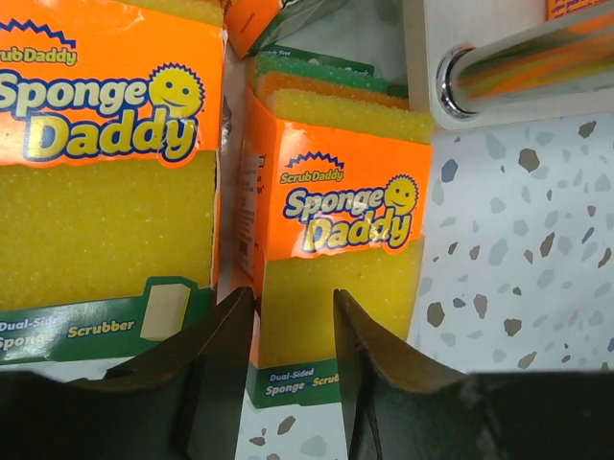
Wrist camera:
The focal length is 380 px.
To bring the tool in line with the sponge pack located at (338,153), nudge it right.
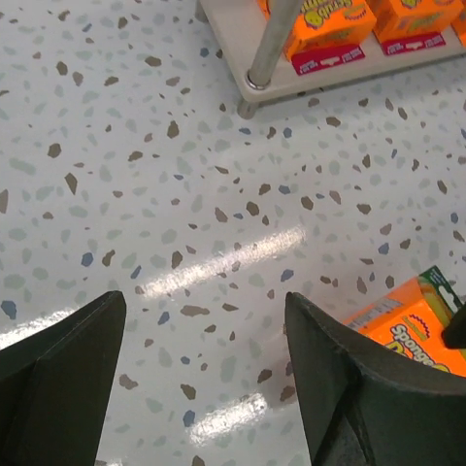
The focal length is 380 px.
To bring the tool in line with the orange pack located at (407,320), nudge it right.
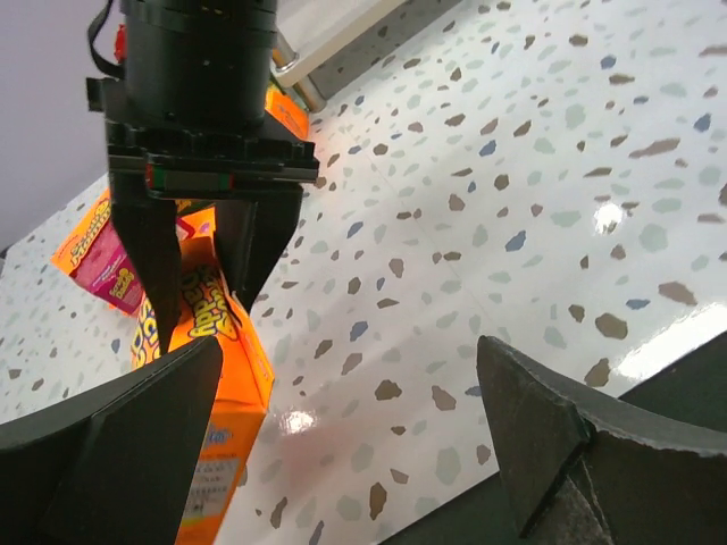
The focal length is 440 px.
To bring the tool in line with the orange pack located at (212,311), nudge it left.
